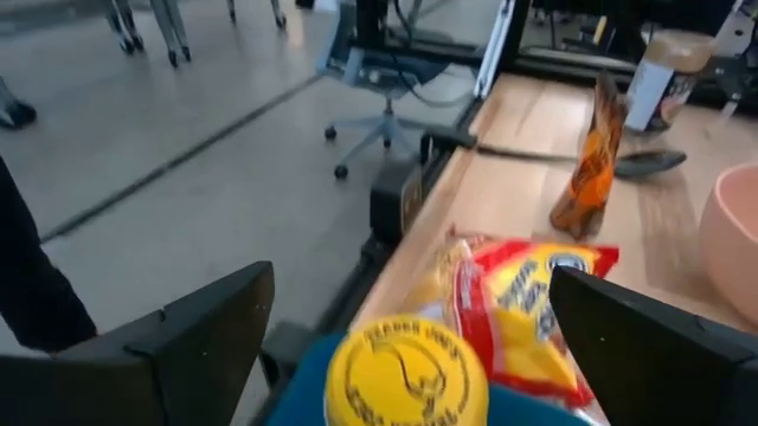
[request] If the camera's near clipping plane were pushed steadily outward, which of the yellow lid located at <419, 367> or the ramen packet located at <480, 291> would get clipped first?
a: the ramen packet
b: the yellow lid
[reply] b: the yellow lid
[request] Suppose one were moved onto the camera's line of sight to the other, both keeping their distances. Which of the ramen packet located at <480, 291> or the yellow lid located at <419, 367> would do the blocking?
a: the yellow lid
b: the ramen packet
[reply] a: the yellow lid
